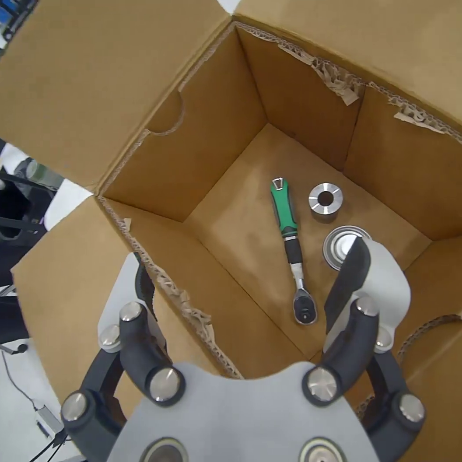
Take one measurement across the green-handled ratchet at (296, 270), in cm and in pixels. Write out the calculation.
Physical span ~ 19.5 cm
Edges: (278, 178), (307, 324)
Span in the image = sqrt((307 - 278)**2 + (324 - 178)**2) = 149 px
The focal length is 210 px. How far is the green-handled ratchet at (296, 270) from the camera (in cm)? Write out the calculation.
Depth = focal length * physical span / span in the image = 210 * 19.5 / 149 = 27.5 cm
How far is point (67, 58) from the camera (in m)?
0.160
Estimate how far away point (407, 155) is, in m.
0.166
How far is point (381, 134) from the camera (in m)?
0.170
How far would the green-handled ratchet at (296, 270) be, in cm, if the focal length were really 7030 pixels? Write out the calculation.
Depth = focal length * physical span / span in the image = 7030 * 19.5 / 149 = 920.0 cm
